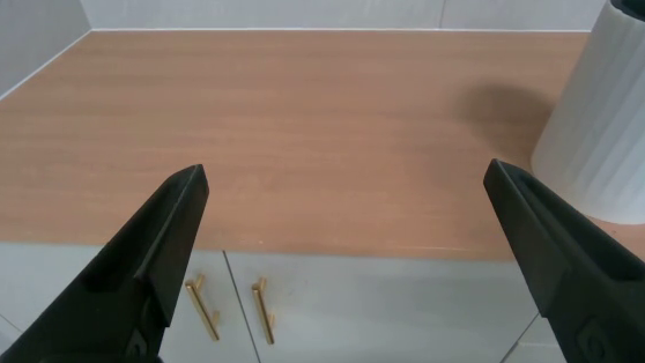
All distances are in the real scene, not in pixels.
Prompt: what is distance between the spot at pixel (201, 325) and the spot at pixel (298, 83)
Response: Approximately 0.396 m.

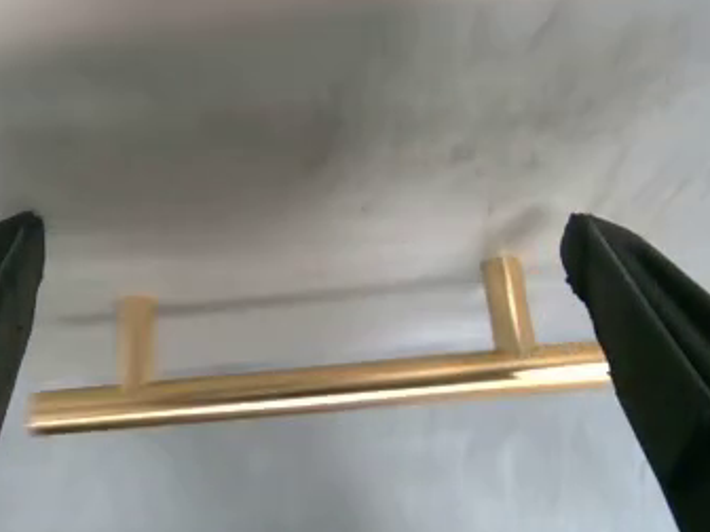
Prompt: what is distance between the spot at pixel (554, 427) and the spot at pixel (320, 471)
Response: Approximately 0.186 m.

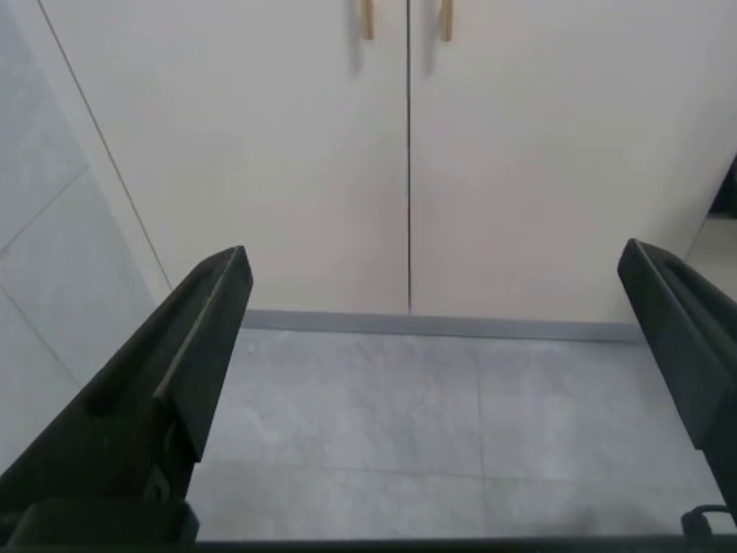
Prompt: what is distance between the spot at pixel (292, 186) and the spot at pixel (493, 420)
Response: Approximately 0.487 m.

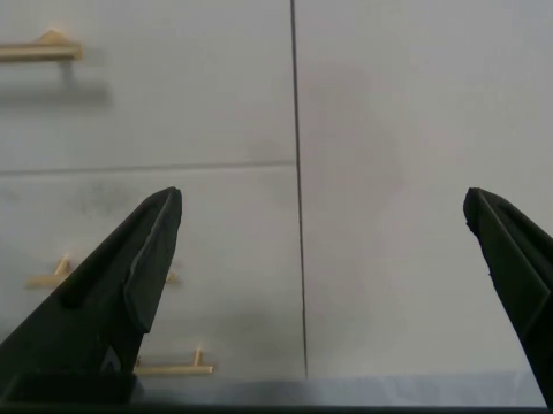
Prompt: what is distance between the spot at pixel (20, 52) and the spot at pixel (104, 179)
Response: Approximately 0.103 m.

